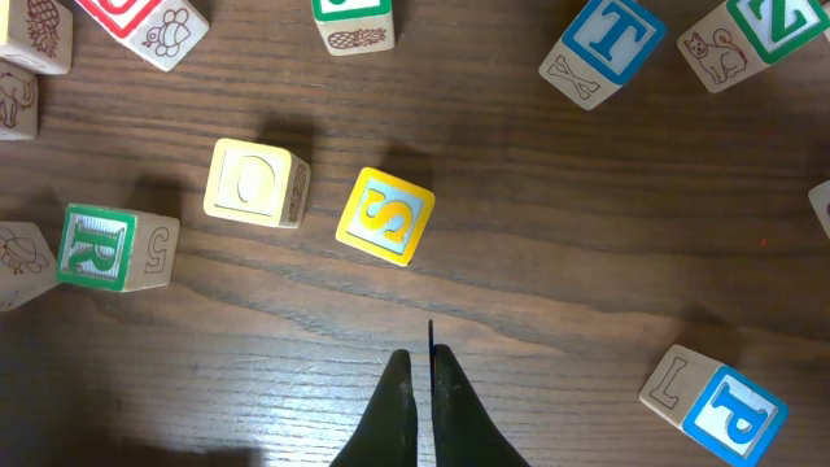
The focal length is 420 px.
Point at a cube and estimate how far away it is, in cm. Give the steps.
Position in the image: (387, 212)
Endpoints: (347, 201), (423, 231)
Apparent span = sqrt((423 - 347)**2 + (231 - 201)**2) = 82 px
Real span ~ 3.0 cm
Distance from the camera = focal length * real span / apparent span = 420 * 3.0 / 82 = 15.4 cm
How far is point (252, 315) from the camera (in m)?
0.186
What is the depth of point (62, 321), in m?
0.187
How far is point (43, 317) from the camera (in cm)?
18.7
